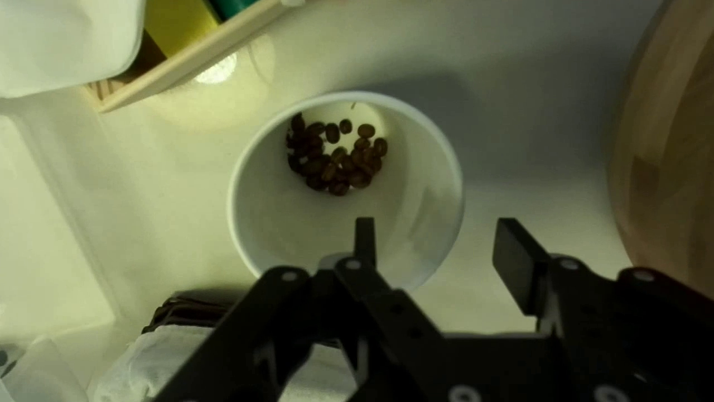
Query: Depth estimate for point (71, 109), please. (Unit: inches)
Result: About 9.4in from the camera.
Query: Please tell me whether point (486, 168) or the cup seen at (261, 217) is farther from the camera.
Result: Point (486, 168) sits farther back.
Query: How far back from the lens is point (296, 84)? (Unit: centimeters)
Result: Around 24.2cm.
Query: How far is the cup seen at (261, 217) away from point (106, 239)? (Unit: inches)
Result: Around 5.9in, point to point.
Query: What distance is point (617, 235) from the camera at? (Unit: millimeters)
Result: Maybe 306mm.
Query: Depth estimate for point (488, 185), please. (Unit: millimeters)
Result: Its depth is about 279mm.
